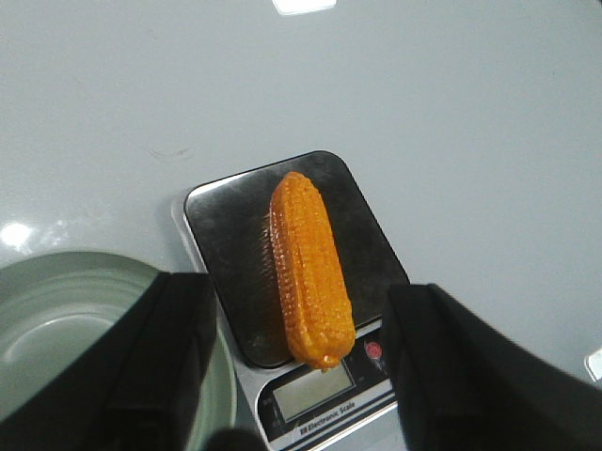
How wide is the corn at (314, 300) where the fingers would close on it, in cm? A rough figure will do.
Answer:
4 centimeters
